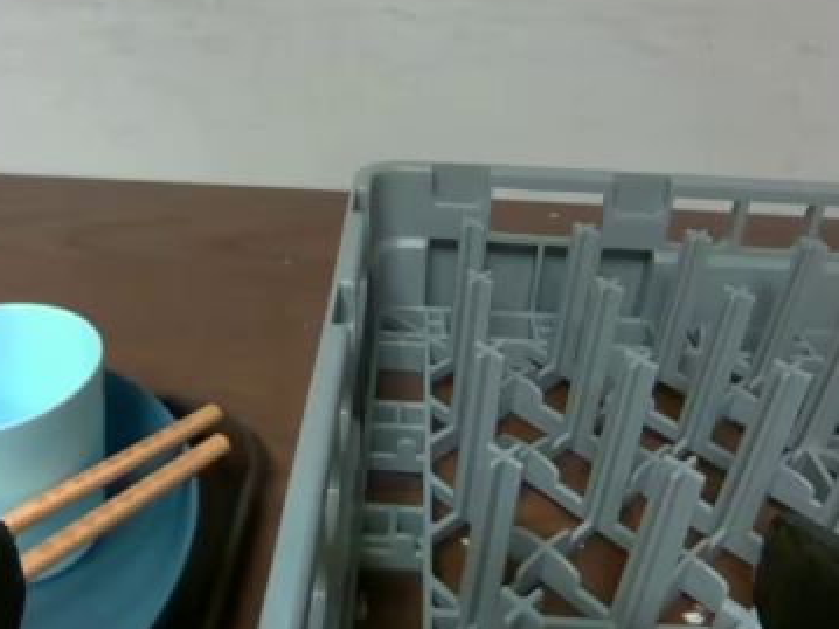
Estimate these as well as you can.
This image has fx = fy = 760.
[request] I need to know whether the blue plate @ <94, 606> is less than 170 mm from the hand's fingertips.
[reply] no
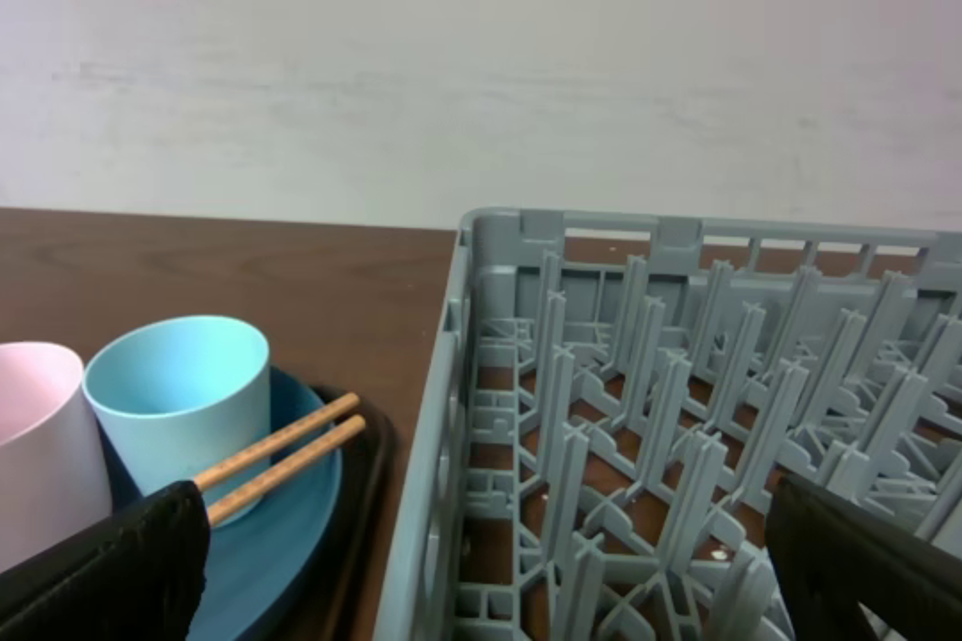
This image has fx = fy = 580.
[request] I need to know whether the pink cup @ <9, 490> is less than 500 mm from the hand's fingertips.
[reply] yes
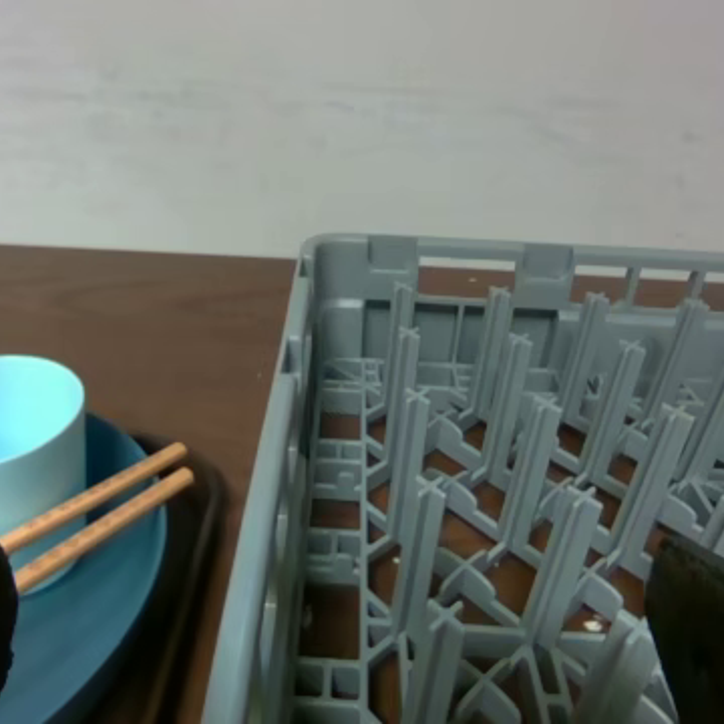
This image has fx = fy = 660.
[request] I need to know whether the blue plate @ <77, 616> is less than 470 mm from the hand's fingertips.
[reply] yes
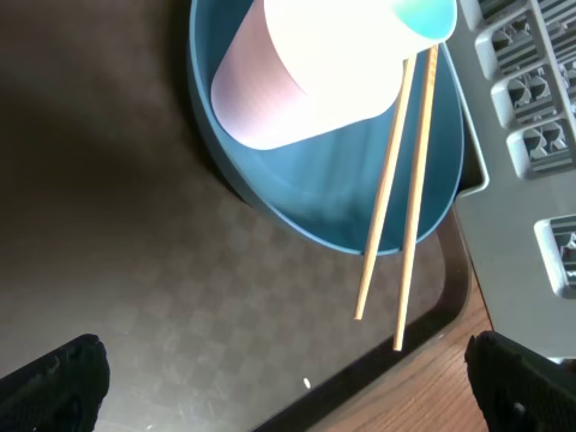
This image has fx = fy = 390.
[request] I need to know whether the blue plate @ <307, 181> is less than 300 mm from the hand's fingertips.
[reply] yes
